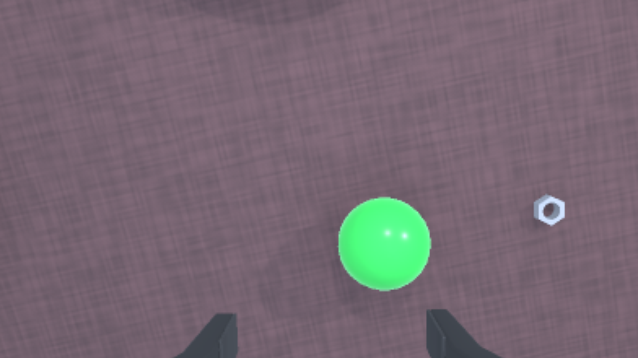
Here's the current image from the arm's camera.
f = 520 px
What distance separates the surface at (506,246) from the camera? In cm, please.
=> roughly 26.3 cm
which is nearer, the ball @ (384,243) or the nut @ (554,215)
=> the ball
For this image, determine the depth of the surface at (547,344). In cm, please.
=> roughly 26.8 cm
how far apart the ball @ (384,243) and the nut @ (554,215)
In cm, please.
=> roughly 9.8 cm
If you measured straight from the surface at (327,8) to the surface at (547,344) with a ruler, what would you get? In cm, please.
=> roughly 20.5 cm
